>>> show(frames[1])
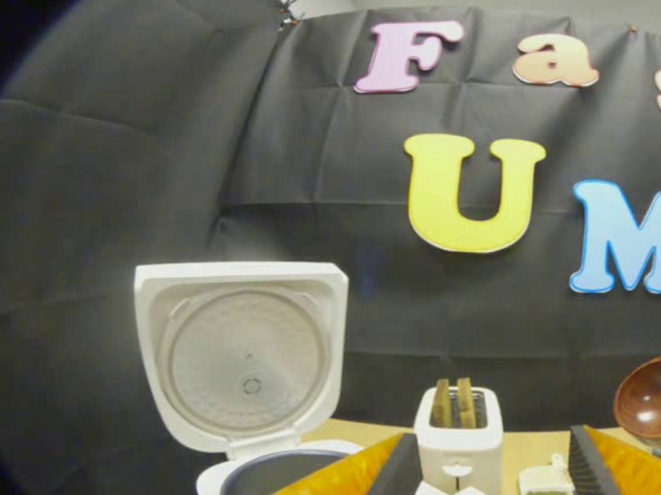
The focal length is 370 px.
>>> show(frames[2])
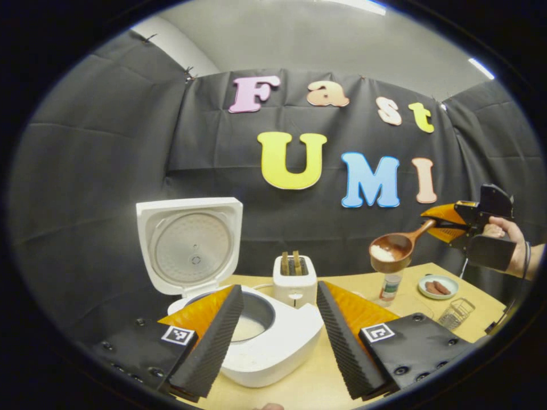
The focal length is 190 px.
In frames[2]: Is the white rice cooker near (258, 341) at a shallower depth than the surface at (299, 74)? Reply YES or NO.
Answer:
YES
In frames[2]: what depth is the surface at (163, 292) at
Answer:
Somewhere near 33.2 cm.
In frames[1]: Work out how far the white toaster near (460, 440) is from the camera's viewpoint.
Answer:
It's roughly 43.6 cm from the lens.
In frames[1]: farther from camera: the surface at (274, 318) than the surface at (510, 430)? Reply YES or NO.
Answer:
NO
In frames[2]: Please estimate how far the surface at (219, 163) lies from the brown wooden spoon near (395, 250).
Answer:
I'd say 90.5 cm.
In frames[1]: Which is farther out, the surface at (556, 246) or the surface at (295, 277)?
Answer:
Farther: the surface at (556, 246)
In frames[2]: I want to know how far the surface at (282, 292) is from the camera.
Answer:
49.2 cm.
